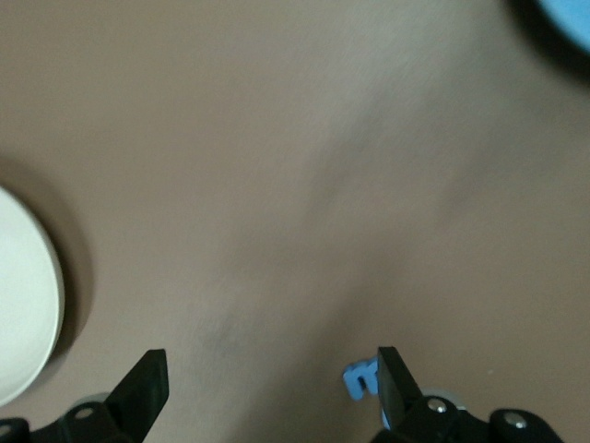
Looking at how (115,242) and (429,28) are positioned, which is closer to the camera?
(429,28)

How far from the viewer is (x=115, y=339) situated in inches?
11.66

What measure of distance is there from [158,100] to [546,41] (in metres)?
0.27

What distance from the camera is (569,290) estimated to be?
0.827ft

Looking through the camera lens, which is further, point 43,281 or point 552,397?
point 43,281

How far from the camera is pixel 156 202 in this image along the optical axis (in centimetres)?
27.9

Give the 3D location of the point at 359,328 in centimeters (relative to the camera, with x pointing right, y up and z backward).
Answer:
(4.7, -8.0, -27.2)

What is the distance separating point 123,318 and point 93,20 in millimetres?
234

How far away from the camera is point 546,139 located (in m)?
0.24

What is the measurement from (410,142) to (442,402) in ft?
0.62

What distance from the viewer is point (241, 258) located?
27.6cm

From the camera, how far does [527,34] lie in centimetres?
23.5

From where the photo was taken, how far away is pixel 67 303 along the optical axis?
297 millimetres

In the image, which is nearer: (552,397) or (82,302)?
(552,397)

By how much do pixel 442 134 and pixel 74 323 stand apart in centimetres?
32.9

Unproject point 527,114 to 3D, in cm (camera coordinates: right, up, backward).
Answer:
(15.8, 7.4, -24.1)

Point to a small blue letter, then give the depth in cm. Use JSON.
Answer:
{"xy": [360, 378], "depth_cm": 27.4}

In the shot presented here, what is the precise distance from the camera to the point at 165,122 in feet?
0.89
